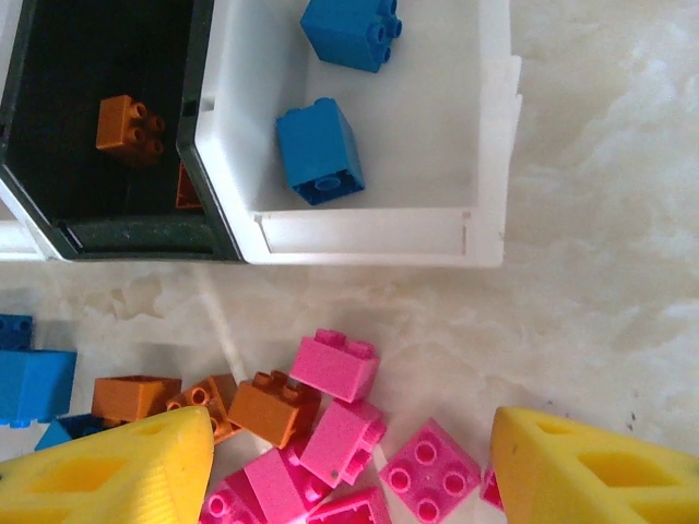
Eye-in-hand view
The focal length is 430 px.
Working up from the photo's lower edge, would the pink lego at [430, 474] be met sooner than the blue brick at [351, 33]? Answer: yes
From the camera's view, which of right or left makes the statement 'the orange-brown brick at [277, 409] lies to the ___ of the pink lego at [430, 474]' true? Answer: left
